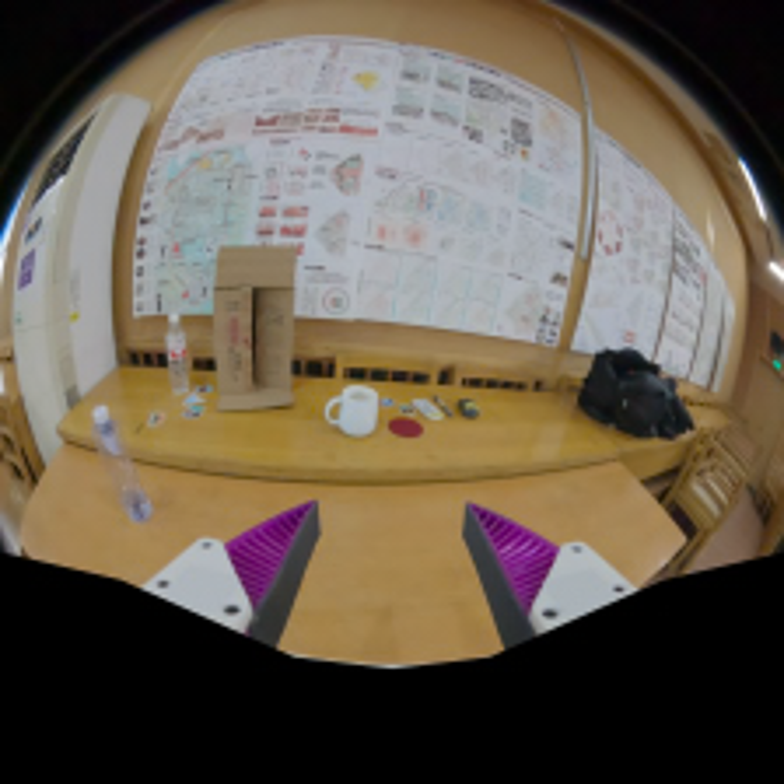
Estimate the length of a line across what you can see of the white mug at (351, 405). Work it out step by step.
Real span ≈ 11.4 cm
Edge pixels: (351, 386), (351, 435)
Span in the image = 435 − 386 = 49 px
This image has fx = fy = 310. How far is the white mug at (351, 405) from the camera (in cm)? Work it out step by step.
Depth = focal length × real span / span in the image = 310 × 11.4 / 49 = 72.1 cm
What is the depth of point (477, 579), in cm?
44.6
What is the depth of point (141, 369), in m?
0.81
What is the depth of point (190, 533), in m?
0.41
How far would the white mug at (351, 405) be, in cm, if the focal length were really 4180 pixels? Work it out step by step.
Depth = focal length × real span / span in the image = 4180 × 11.4 / 49 = 972.5 cm
